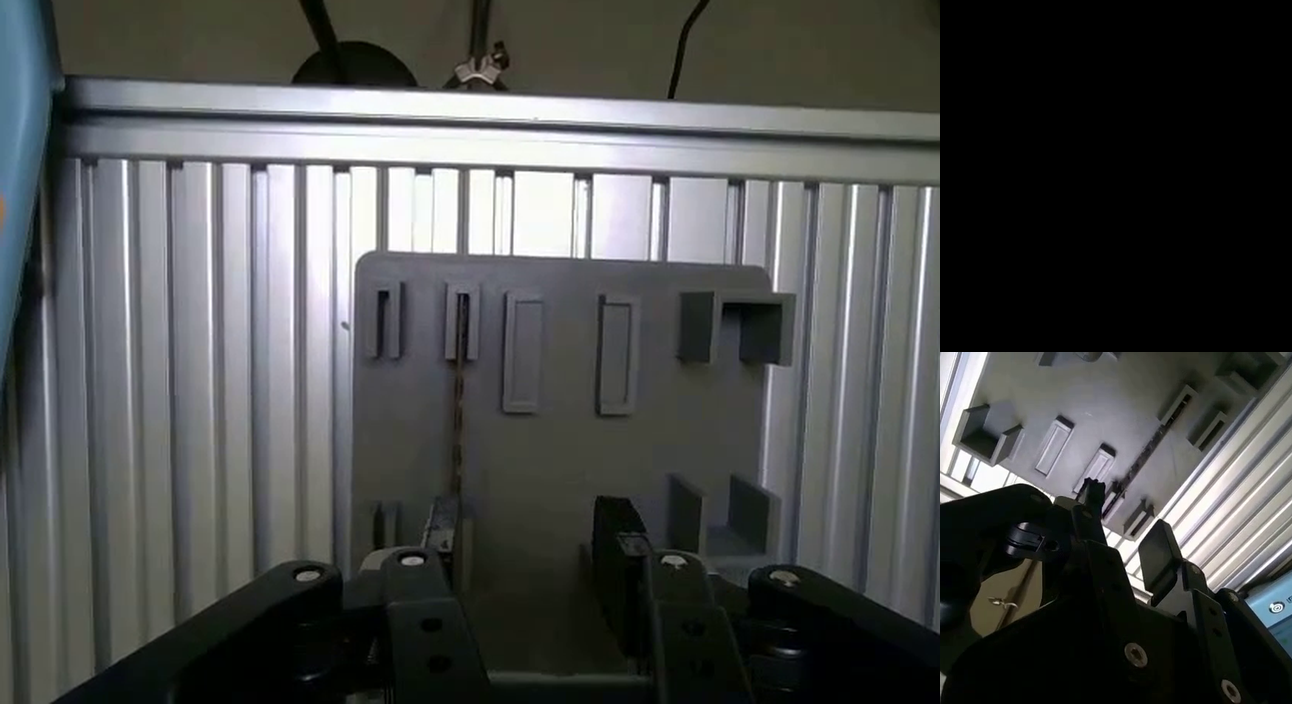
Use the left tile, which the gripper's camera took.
Which is further off, pixel x=647, y=65 or the ram near x=457, y=422?
Pixel x=647, y=65.
Check which of pixel x=747, y=510 and pixel x=191, y=0 is farther from the camera.
Pixel x=191, y=0.
Who's closer to the camera, pixel x=806, y=98 or pixel x=415, y=387?
Pixel x=415, y=387.
